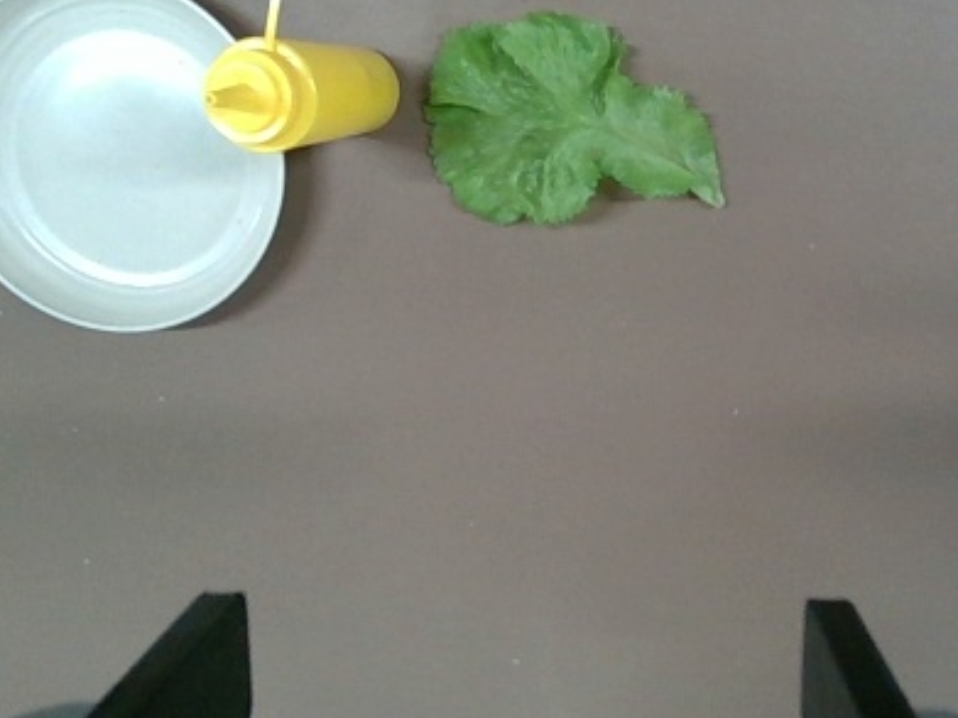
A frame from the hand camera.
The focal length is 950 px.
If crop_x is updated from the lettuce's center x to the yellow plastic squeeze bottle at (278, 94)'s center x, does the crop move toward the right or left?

left

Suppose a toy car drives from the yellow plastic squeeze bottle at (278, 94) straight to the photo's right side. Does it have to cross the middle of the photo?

yes

